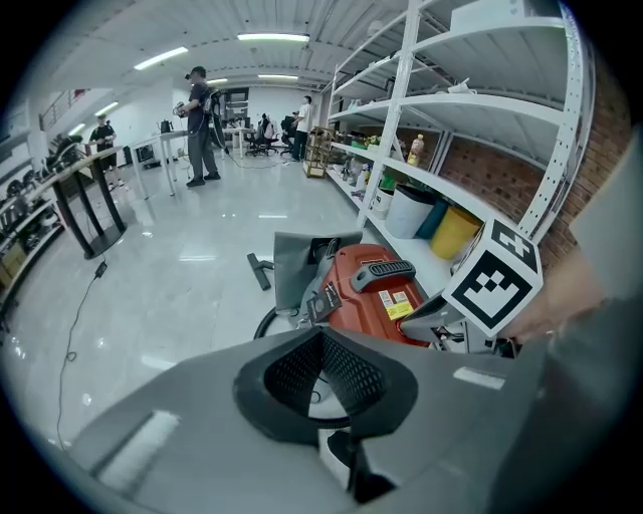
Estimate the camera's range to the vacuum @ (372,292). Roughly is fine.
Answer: 26 cm.
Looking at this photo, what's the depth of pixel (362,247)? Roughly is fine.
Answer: 34 cm.
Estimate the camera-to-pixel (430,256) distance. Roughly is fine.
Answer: 80 cm.
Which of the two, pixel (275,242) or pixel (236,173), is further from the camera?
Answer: Pixel (236,173).
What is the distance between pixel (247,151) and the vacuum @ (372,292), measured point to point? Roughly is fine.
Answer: 521 cm.
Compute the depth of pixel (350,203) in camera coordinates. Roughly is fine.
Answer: 170 cm.
